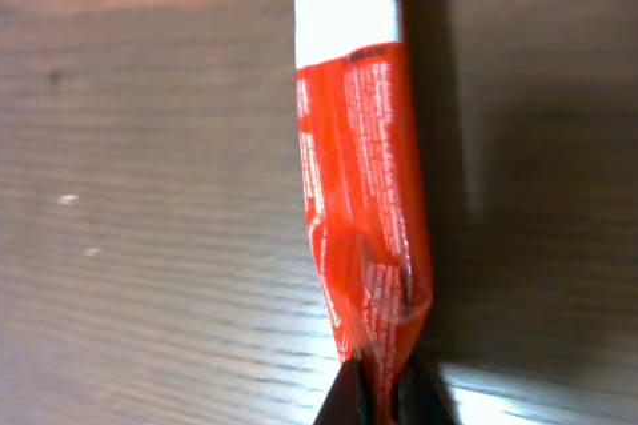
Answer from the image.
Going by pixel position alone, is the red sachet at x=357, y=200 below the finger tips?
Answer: No.
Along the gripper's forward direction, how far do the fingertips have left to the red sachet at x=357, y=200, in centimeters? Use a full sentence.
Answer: Counting only the direction the gripper points, the red sachet at x=357, y=200 is ahead of the jaw tips by 1.1 centimeters.
